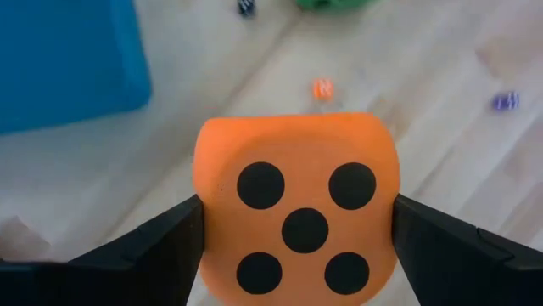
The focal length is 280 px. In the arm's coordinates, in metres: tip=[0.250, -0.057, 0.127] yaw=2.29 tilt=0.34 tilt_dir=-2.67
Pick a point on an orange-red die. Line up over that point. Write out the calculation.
Orange-red die: at (297, 173)
Where the gripper would land: (299, 203)
Error right in the image ≈ -0.004 m
Error up in the image ≈ 0.013 m
Image right, in the arm's axes = (cos(yaw), sin(yaw)) = (cos(2.29), sin(2.29)) = (-0.659, 0.752)
Image up, in the arm's axes = (-sin(yaw), cos(yaw)) = (-0.752, -0.659)
Move = error right × image right + error up × image up = -0.004 × (-0.659, 0.752) + 0.013 × (-0.752, -0.659) = (-0.007, -0.012) m
New position = tip + move = (0.250, -0.057) + (-0.007, -0.012) = (0.243, -0.069) m
Length of the move = √((-0.007)² + (-0.012)²) = 0.014 m
Lined up before moving (within 0.02 m)? 0.014 < 0.02, so yes
